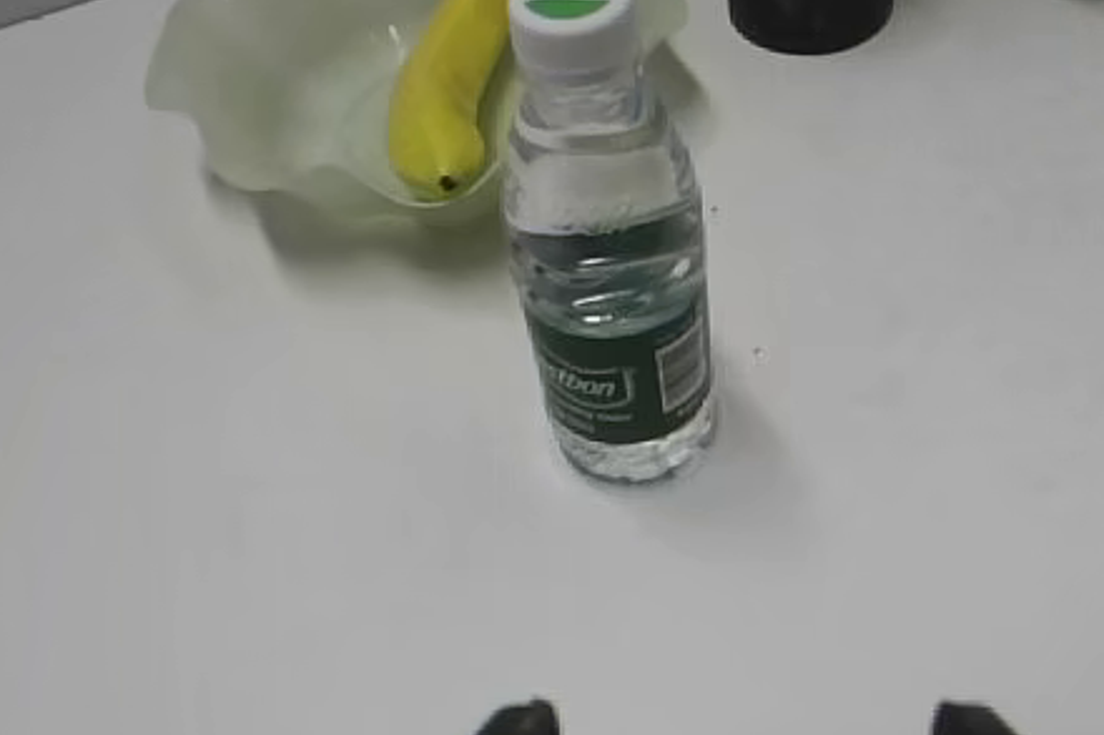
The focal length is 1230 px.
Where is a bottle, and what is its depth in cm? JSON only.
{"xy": [600, 191], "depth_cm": 32.8}
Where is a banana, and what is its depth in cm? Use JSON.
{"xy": [435, 136], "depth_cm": 44.8}
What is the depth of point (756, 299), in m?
0.469
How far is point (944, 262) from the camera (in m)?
0.477
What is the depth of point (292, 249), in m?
0.500
